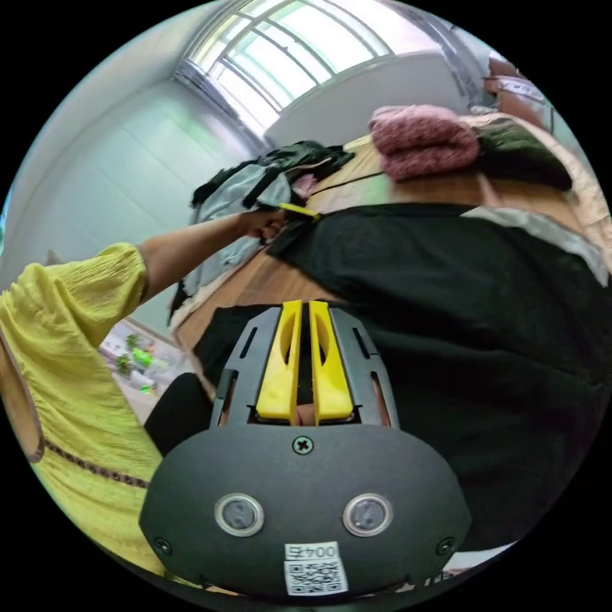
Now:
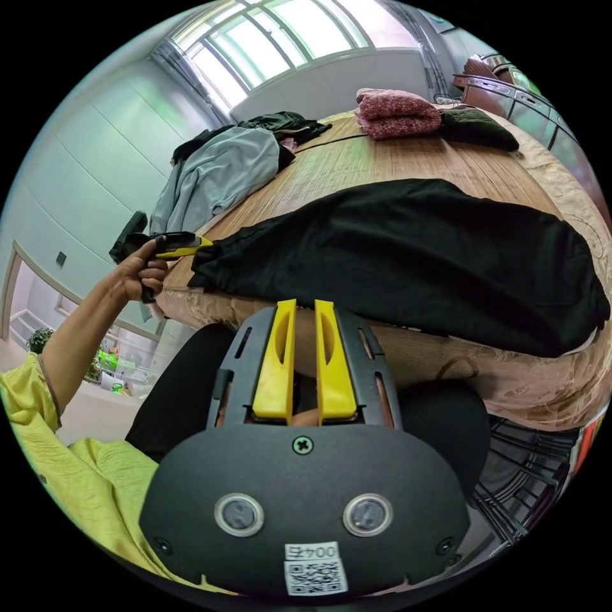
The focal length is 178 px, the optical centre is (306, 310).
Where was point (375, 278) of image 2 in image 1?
hidden
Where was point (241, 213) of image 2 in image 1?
[246, 276]
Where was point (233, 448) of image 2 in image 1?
on the gripper
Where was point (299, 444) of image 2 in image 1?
on the gripper
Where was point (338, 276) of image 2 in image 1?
hidden
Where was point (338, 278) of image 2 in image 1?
hidden
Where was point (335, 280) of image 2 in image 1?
hidden
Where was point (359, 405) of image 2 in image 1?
on the gripper
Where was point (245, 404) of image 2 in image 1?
on the gripper
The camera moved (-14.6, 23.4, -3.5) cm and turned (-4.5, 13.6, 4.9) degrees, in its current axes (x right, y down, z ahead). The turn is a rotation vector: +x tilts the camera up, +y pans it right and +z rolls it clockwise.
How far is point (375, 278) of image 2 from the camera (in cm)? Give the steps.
Match in image 1: hidden, so can't triangulate
Estimated depth: about 25.0 cm
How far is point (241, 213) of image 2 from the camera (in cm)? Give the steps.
Match in image 1: (246, 276)
Lens distortion: too large to triangulate
Estimated depth: about 63.7 cm
